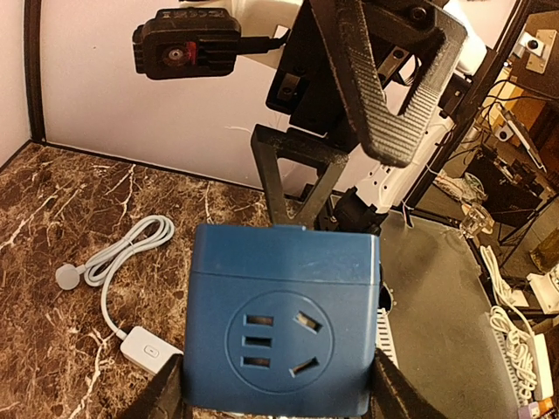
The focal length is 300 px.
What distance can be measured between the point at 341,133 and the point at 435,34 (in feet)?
0.336

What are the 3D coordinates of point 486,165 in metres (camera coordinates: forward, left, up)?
(2.901, -2.528, 0.531)

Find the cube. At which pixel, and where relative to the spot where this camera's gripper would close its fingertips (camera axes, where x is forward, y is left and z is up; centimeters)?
(284,336), offset (-1.2, -0.1, 1.8)

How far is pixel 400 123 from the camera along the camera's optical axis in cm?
8.0

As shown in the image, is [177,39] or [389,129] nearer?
[389,129]

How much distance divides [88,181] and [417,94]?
61.2 centimetres

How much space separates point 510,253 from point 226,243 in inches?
136.55

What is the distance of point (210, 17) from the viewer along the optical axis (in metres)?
0.125

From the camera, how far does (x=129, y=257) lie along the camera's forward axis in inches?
17.42

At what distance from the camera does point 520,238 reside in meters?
2.486

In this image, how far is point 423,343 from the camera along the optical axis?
1.561 feet

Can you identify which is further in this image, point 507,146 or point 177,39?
point 507,146

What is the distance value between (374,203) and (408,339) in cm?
26.0

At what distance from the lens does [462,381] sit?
16.74 inches

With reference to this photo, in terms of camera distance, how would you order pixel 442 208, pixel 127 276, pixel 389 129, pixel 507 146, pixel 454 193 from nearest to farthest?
pixel 389 129 → pixel 127 276 → pixel 442 208 → pixel 454 193 → pixel 507 146

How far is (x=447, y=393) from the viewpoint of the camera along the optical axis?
40.3 centimetres

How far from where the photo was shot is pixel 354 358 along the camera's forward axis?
7.9 centimetres

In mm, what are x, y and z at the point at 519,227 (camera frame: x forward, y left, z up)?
(2527, -2725, -188)
